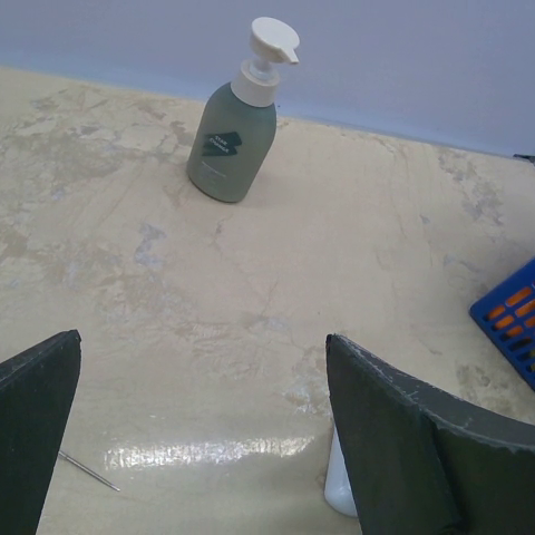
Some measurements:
left or right the thin stick at (x=88, y=472):
left
range to the thin stick at (x=88, y=472):
350 mm
